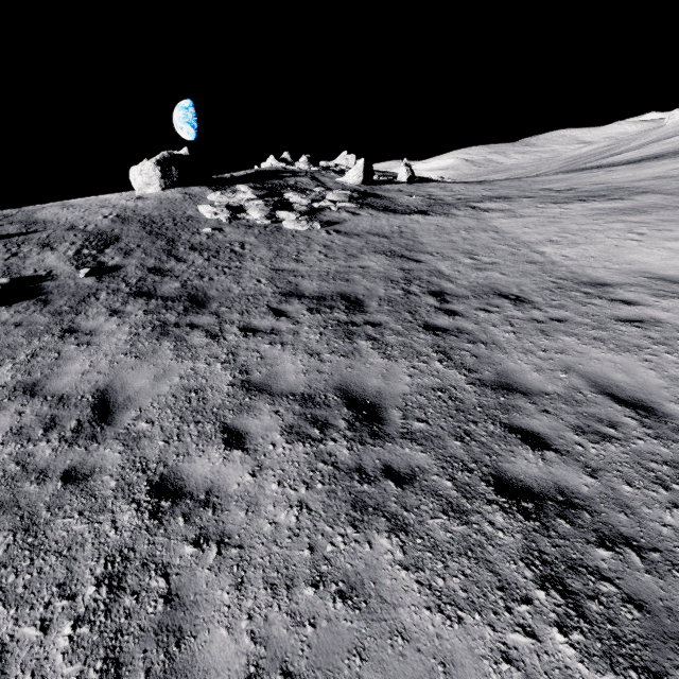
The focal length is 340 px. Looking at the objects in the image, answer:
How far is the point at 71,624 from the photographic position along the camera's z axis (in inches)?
118

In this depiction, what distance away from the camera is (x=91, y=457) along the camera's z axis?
183 inches

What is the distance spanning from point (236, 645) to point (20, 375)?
658cm

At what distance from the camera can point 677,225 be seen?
1150 centimetres

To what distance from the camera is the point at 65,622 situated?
300 cm

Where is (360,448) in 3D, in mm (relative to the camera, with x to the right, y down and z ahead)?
(283, 1488, 4645)

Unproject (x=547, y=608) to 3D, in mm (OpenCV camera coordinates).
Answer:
(1812, 2338, 2951)

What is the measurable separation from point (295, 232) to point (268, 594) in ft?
46.5

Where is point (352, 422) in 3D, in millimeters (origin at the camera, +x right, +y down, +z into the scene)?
(199, 1251, 5098)

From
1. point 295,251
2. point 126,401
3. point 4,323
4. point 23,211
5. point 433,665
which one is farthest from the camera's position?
point 23,211

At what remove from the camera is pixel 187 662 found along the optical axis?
107 inches

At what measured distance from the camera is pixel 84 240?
530 inches

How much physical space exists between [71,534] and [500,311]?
867 centimetres

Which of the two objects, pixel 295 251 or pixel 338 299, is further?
pixel 295 251

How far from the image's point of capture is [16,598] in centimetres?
318

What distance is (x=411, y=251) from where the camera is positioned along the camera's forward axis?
42.1ft

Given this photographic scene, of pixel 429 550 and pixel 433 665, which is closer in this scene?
pixel 433 665

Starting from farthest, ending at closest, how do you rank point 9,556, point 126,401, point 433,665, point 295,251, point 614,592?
point 295,251 > point 126,401 > point 9,556 > point 614,592 > point 433,665

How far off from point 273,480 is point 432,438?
222 centimetres

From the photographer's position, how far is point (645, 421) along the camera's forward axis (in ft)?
16.0

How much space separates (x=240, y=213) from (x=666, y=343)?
17.4 metres

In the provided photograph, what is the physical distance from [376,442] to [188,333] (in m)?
5.13
